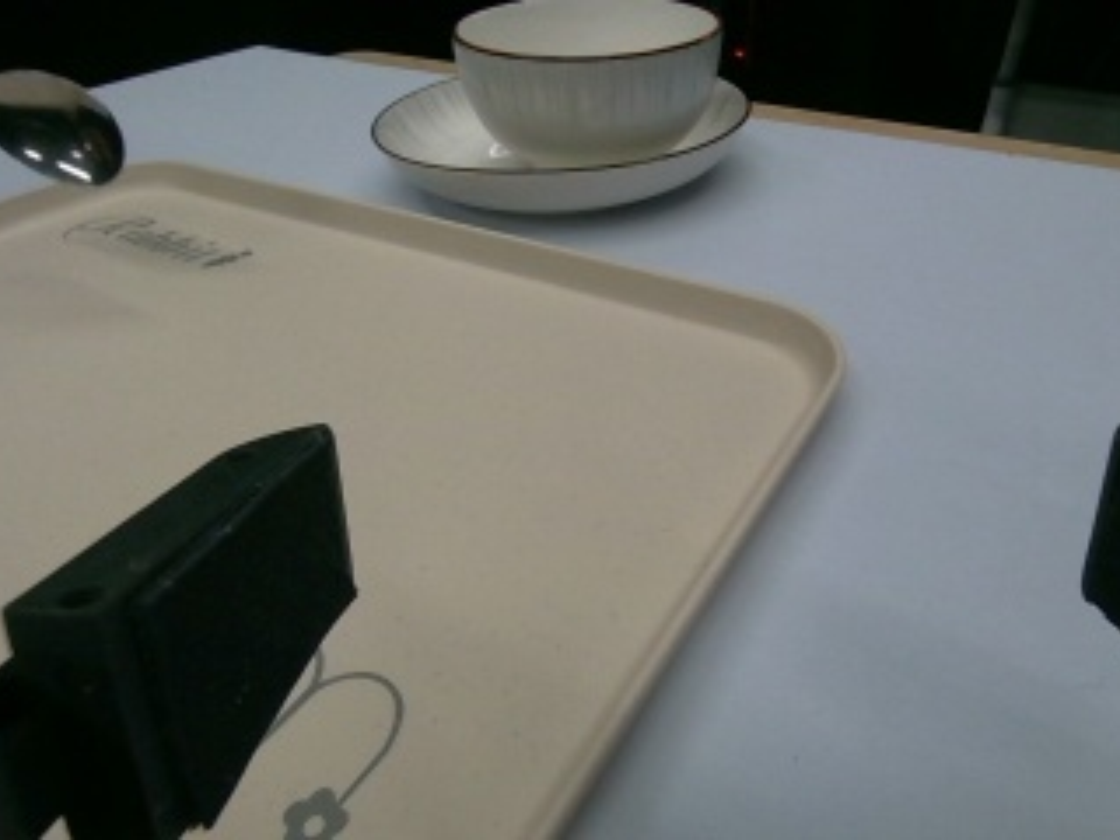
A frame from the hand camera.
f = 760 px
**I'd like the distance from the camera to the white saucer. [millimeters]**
383mm.

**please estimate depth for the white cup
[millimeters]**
286mm.

